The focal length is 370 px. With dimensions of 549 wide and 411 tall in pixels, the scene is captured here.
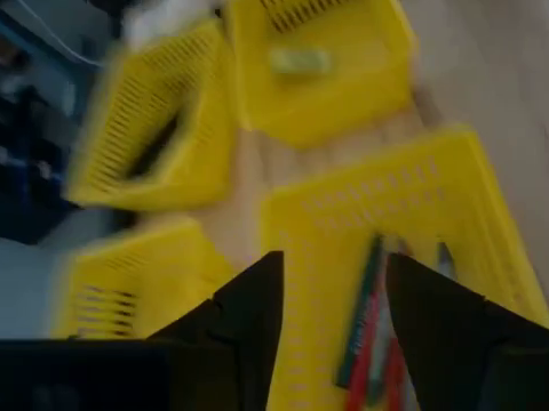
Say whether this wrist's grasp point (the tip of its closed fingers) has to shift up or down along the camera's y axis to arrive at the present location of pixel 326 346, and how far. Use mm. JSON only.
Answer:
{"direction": "down", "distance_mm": 56}

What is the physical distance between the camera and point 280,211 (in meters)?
0.201

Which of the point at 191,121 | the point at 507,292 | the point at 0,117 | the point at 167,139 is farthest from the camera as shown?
the point at 0,117

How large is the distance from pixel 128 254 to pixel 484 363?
0.788 ft

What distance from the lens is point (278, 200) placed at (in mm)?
200

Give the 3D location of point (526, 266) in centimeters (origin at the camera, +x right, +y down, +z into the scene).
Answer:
(9.7, 2.3, 13.3)

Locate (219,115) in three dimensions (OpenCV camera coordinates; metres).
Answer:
(-0.041, -0.068, 0.285)

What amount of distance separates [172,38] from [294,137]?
6.22 inches

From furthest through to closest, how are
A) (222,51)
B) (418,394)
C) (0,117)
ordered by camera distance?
(0,117) → (222,51) → (418,394)

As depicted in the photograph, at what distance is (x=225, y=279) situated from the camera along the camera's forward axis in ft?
0.784

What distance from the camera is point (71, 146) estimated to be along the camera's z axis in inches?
84.00

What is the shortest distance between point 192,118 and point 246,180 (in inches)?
2.42

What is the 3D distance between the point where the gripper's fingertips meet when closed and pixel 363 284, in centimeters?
10.1

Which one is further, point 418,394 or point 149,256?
point 149,256

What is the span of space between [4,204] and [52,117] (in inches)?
36.14

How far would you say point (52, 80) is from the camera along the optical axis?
2.525 m

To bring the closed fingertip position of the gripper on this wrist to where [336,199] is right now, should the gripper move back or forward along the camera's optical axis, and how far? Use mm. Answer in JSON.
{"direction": "forward", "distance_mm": 97}

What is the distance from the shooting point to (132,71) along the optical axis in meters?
0.351

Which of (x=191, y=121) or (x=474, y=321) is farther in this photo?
(x=191, y=121)

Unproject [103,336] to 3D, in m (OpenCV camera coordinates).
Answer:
(-0.116, 0.089, 0.262)

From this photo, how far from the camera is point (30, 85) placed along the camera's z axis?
8.087ft

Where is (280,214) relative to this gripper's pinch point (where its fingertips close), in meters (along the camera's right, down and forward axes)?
(-0.017, -0.015, 0.093)

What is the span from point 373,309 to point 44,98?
2.833m

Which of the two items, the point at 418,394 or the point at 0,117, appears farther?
the point at 0,117

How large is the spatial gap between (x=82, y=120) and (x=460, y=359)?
244.2 cm

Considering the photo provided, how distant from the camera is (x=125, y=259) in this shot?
0.264 meters

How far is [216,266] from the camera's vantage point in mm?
230
